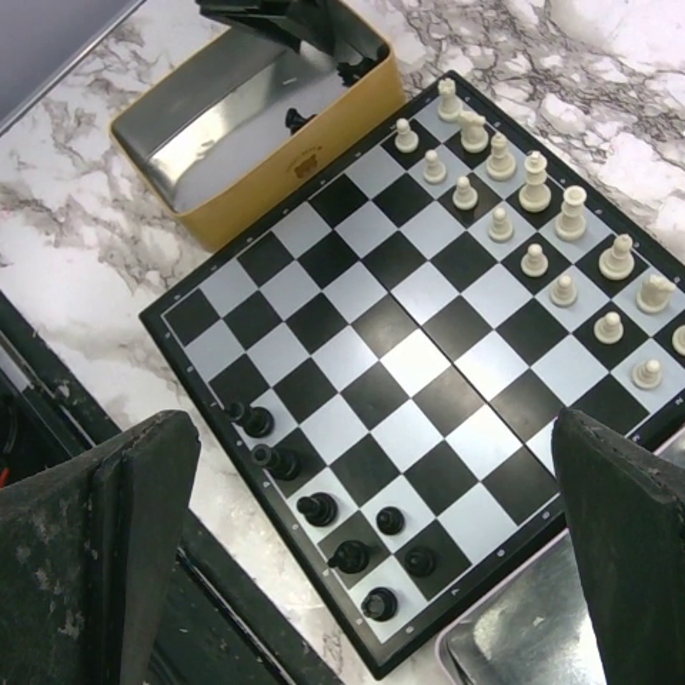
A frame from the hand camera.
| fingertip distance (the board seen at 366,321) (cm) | 24.4 |
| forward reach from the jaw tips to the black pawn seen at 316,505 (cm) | 7.1 |
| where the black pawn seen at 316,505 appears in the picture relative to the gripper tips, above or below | below |
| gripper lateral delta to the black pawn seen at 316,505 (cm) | left: 3.7 |
